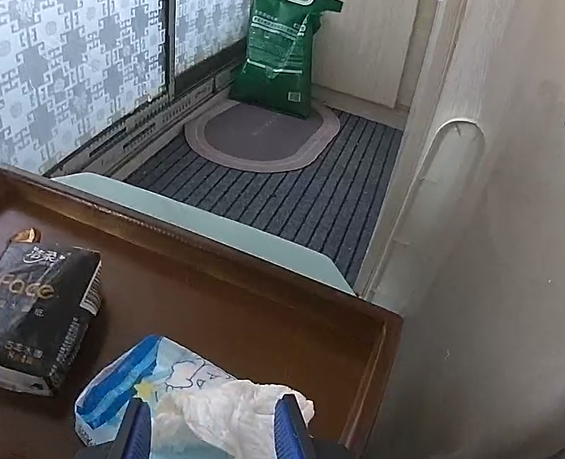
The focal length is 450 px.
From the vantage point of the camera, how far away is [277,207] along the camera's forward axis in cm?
101.3

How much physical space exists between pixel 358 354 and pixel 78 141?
81.6 cm

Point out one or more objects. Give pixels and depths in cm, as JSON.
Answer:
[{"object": "crumpled tissue", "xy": [234, 420], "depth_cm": 13.3}]

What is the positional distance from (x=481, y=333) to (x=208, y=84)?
1.229 metres

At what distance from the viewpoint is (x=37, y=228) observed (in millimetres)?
239

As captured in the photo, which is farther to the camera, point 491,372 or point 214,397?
point 491,372

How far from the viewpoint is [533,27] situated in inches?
11.46

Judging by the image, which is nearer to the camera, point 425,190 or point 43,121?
point 425,190

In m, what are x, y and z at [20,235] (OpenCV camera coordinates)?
(-0.148, 0.000, 0.223)

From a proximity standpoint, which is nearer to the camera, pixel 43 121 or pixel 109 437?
pixel 109 437

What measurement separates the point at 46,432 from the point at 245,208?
85.4cm

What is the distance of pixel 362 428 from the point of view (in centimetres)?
16.1

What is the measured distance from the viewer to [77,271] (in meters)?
0.188

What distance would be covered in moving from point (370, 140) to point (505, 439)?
1.251 m

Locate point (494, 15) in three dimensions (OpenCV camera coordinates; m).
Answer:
(0.242, -0.242, 0.416)

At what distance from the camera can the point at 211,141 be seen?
3.926ft

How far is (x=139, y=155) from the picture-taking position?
1.056 metres

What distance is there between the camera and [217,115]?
4.303 feet
